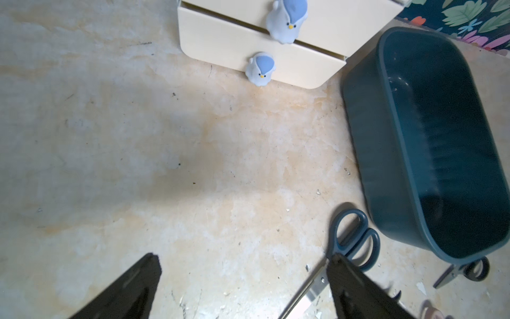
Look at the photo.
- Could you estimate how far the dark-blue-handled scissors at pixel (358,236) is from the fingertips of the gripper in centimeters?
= 17.3
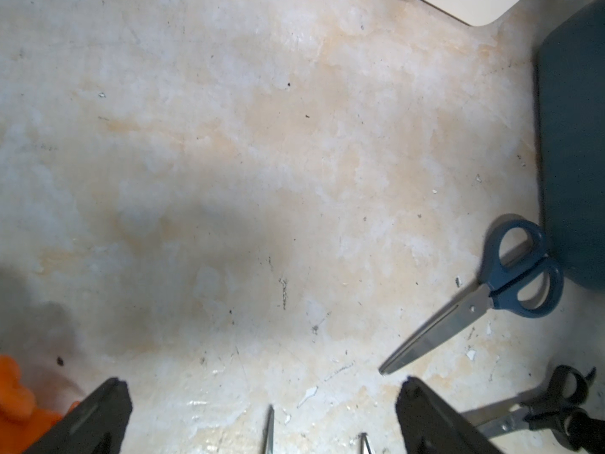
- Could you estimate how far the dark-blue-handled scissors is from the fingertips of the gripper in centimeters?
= 19.5
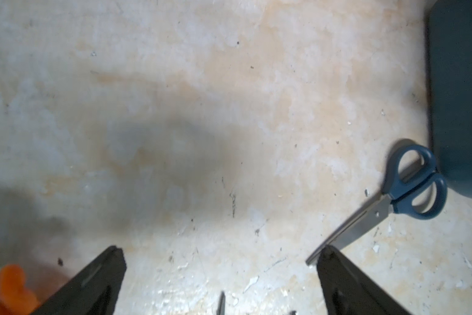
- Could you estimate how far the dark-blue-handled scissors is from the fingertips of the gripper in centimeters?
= 18.4
